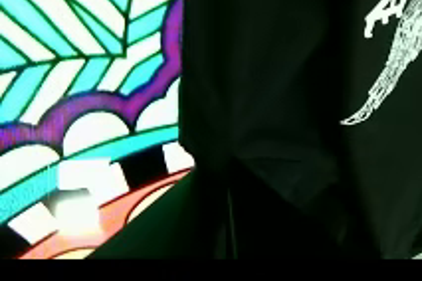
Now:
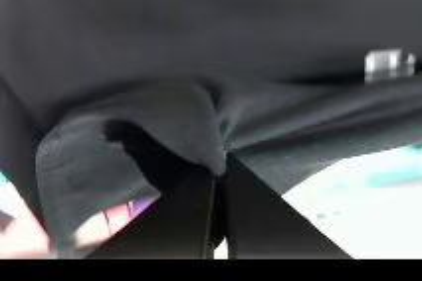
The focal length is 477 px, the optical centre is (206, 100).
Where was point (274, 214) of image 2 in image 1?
on the gripper
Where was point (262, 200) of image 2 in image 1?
on the gripper
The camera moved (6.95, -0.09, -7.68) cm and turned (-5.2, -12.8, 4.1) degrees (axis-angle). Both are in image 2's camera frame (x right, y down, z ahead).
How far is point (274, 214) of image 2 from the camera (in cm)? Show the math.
Same point in image 1: it moves with the camera, so can't triangulate
Estimated depth ≈ 12.3 cm
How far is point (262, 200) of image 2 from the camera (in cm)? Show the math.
Same point in image 1: it moves with the camera, so can't triangulate
Estimated depth ≈ 13.1 cm
